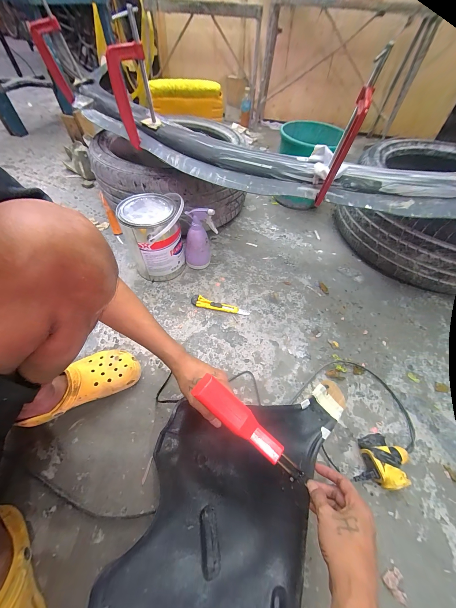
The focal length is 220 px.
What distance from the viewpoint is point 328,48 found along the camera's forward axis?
1.359m

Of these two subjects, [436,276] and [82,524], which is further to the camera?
[436,276]

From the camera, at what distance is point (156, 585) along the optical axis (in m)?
0.301

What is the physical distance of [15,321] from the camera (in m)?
0.198

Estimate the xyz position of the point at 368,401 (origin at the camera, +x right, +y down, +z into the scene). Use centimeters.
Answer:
(34.0, 23.6, 53.8)

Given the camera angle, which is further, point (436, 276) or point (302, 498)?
point (436, 276)

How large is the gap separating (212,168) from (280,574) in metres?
0.783

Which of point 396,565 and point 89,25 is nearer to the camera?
point 396,565

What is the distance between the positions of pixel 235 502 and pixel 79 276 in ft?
1.407

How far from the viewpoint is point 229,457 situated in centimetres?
42.6

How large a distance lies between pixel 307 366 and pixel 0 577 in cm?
63.3

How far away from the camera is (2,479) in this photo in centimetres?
42.1

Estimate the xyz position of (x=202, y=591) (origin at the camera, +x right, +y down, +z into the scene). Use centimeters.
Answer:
(-3.5, 39.1, 30.2)

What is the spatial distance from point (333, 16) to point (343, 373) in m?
1.796

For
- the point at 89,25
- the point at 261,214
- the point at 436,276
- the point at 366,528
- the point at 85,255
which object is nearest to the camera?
the point at 85,255

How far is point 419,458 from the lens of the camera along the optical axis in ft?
1.556

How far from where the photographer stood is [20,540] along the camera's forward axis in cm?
35.7

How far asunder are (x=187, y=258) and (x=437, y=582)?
876 millimetres

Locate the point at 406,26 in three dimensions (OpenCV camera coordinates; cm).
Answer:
(107.9, -168.4, 134.9)

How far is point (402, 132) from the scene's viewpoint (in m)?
1.534

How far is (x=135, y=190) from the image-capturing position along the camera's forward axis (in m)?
0.700

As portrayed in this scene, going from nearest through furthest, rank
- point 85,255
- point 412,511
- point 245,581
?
point 85,255 → point 245,581 → point 412,511

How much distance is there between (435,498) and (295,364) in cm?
35.3
